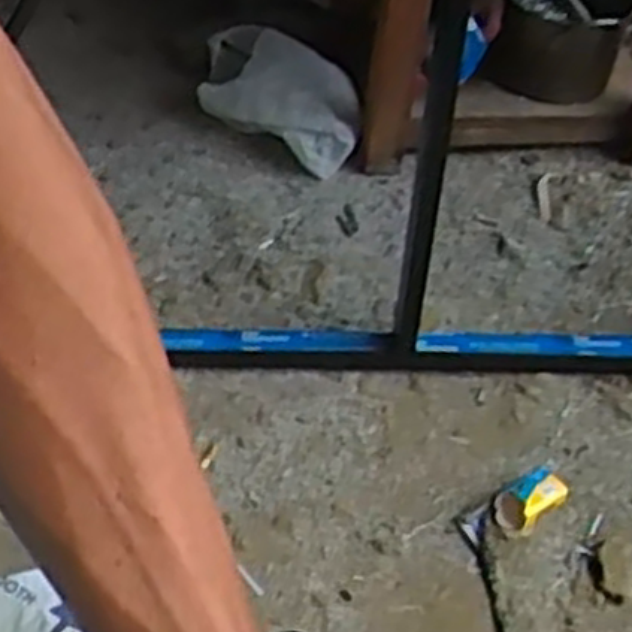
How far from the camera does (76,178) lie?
0.264 m

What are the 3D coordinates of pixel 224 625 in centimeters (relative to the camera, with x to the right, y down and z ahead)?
(-2.2, 7.4, 26.4)

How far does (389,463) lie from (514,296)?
363 millimetres

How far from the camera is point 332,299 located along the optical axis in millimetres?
1589

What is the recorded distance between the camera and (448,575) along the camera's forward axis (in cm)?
131.2

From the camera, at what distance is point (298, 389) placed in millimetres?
1488

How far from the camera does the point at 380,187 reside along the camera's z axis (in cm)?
176.9

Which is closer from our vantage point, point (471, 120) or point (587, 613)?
point (587, 613)

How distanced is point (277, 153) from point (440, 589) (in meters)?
0.775

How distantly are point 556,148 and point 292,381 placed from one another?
66.5 centimetres

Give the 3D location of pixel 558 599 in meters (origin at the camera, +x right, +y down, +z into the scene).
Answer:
(0.281, 0.329, 1.311)

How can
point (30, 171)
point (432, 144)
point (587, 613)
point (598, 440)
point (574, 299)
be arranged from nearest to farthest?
point (30, 171) → point (587, 613) → point (598, 440) → point (574, 299) → point (432, 144)

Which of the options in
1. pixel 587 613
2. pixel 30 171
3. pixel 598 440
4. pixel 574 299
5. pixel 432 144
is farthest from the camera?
pixel 432 144

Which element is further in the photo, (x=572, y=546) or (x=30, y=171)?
(x=572, y=546)

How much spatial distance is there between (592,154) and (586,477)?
2.081 ft

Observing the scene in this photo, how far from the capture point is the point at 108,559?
26.1 cm

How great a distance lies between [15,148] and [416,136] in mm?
1578

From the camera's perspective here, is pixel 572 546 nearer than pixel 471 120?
Yes

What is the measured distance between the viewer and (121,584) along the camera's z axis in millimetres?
261

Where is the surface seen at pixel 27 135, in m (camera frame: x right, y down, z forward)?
(-0.070, -0.044, 0.257)

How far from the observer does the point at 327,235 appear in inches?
66.36

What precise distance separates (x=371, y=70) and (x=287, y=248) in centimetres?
32.2

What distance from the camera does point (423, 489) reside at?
54.67 inches
